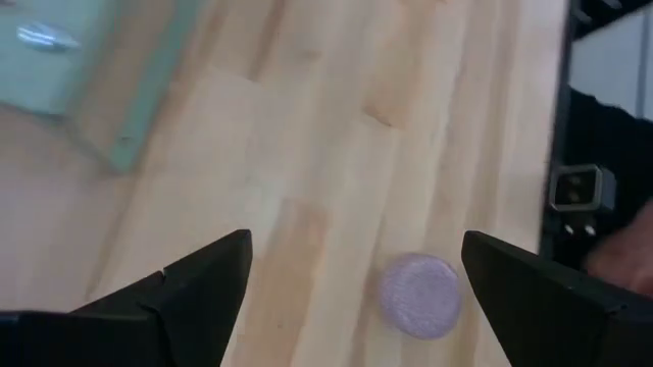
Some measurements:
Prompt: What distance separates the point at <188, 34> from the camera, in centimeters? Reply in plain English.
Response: From the lens, the point at <188, 34> is about 28.6 cm away.

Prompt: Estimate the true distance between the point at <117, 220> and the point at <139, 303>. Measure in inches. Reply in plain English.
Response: The point at <139, 303> lies at a distance from the point at <117, 220> of about 8.6 in.

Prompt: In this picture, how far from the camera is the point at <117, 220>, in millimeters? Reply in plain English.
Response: From where the picture was taken, the point at <117, 220> is about 242 mm away.

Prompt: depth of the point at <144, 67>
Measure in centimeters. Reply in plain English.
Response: The camera sees the point at <144, 67> at a depth of 26.7 cm.

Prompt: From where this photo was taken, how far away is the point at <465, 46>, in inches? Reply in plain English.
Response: The point at <465, 46> sits 16.5 in from the camera.

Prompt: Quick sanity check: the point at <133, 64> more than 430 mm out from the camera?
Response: no

